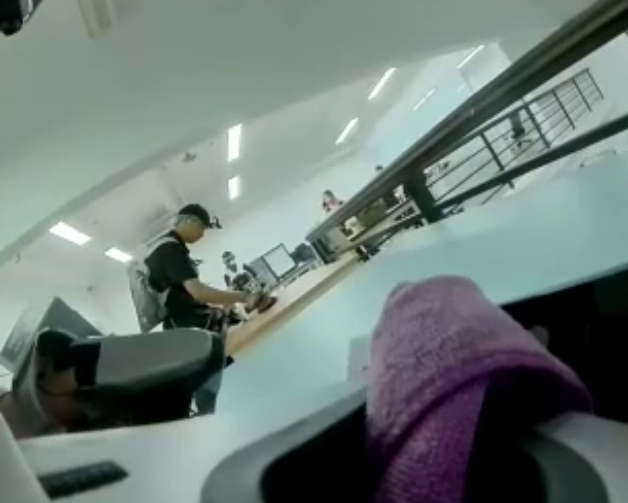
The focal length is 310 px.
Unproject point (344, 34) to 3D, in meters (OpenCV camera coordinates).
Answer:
(0.196, -2.149, 2.703)

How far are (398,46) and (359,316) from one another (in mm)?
3381

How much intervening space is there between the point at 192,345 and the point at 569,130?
6074 millimetres

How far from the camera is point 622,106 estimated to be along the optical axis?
146.64 inches

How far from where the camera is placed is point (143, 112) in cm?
235.3

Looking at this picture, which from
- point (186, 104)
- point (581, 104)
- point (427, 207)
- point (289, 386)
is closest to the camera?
point (289, 386)

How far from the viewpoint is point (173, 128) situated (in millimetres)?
2451

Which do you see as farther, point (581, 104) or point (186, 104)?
point (581, 104)

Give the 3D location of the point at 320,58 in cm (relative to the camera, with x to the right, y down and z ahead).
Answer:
(-2.4, -181.6, 269.6)

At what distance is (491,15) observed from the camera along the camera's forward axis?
124.36 inches

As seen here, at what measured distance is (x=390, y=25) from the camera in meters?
2.814

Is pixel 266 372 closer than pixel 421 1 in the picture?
Yes

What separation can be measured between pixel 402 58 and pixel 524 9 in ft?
9.334

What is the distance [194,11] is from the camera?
90.91 inches

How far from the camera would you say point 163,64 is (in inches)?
92.00

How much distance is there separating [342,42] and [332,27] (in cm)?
17.4

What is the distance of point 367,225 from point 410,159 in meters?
1.979

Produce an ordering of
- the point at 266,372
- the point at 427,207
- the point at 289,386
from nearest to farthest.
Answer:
the point at 289,386, the point at 266,372, the point at 427,207

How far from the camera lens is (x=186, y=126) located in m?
2.477

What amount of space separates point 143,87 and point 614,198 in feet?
9.816

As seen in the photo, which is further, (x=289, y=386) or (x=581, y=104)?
(x=581, y=104)

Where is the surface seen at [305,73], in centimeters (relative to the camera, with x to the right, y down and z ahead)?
(-14.6, -163.7, 268.8)

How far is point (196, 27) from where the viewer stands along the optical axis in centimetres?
234.5
